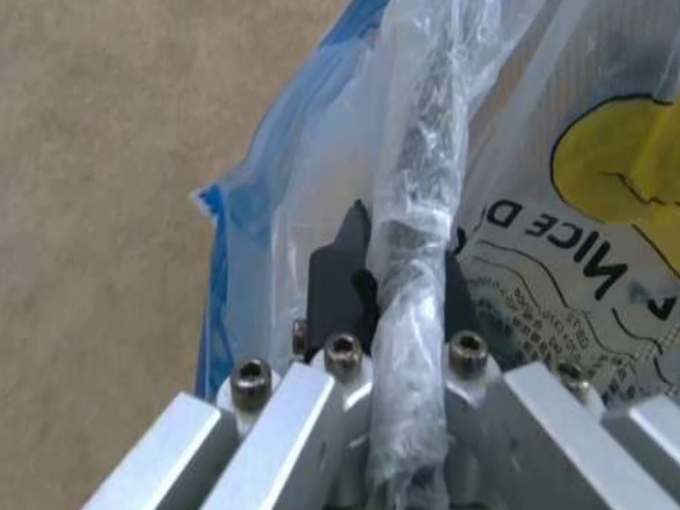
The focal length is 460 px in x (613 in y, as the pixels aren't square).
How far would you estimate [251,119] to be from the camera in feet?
1.963

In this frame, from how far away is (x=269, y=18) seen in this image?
2.195 ft

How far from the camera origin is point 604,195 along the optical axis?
0.204m

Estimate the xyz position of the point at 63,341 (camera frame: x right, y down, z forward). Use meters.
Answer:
(-0.267, 0.063, 0.433)

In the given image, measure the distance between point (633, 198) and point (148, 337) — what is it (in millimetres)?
427

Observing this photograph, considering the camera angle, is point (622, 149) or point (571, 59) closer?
point (571, 59)

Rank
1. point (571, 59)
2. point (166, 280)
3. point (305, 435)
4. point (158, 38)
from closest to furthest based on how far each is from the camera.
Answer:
1. point (305, 435)
2. point (571, 59)
3. point (166, 280)
4. point (158, 38)

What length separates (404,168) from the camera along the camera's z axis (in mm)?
117

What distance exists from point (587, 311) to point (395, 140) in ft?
0.585

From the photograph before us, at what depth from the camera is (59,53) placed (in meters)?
0.526

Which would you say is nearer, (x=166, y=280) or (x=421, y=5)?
(x=421, y=5)

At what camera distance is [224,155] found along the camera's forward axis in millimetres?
565

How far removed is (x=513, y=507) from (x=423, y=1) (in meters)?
0.096

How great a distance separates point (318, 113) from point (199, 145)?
39.9cm

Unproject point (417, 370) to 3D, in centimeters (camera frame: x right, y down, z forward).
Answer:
(1.7, 1.9, 9.9)

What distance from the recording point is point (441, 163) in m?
0.117

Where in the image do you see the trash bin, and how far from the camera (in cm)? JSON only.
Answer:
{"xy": [635, 137], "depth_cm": 18.4}

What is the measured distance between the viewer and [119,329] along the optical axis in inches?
17.92
